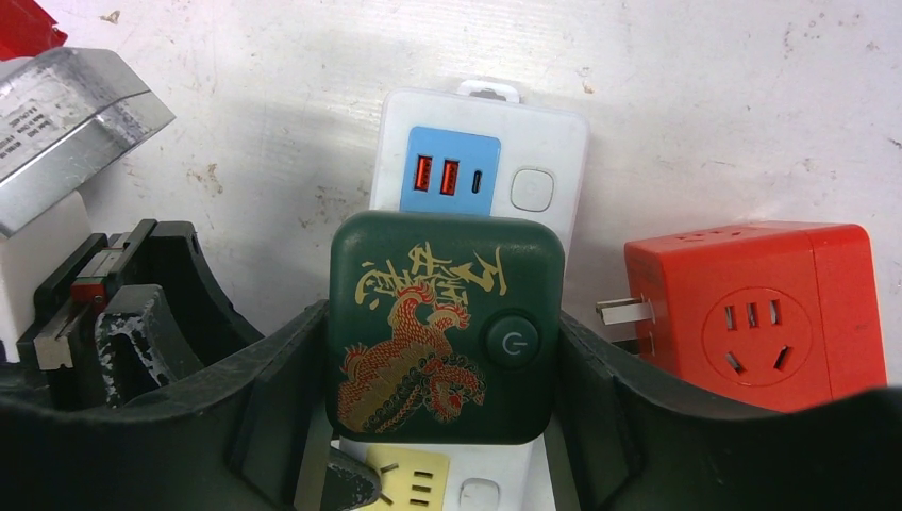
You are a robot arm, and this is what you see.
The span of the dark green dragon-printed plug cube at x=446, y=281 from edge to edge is 0.054 m.
